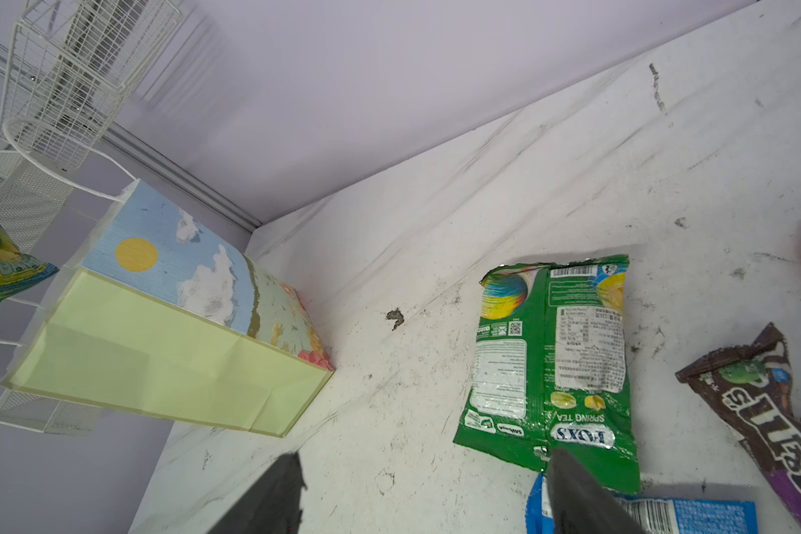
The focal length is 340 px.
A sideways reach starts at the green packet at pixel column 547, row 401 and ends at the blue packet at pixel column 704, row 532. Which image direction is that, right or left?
right
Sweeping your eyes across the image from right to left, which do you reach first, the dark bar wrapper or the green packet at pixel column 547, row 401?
the dark bar wrapper
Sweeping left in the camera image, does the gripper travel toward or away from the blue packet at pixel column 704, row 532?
away from
